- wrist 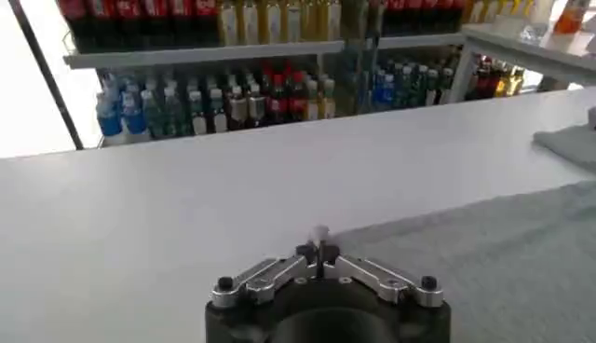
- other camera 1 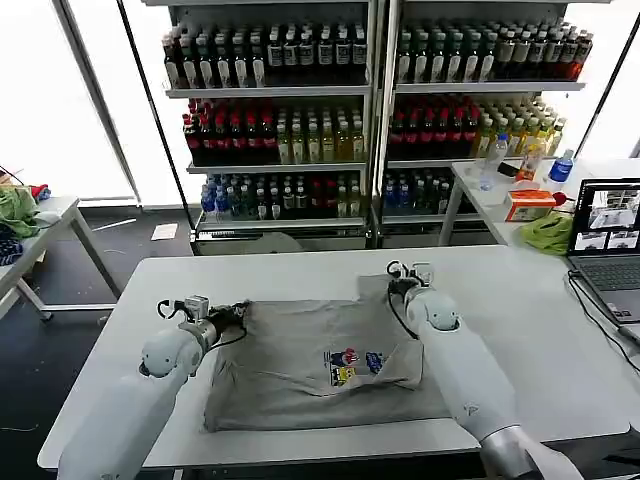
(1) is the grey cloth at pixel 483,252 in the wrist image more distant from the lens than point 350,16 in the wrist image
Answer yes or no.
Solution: No.
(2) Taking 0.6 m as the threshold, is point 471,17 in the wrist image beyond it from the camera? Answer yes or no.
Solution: Yes.
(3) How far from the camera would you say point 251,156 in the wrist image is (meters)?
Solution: 0.330 m from the camera.
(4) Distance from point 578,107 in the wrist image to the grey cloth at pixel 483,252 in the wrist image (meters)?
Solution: I'd say 0.400 m.
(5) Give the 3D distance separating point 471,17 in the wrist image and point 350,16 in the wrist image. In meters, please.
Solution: About 0.557 m apart.
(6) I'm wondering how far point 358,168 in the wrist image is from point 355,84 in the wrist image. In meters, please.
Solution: 0.885 m
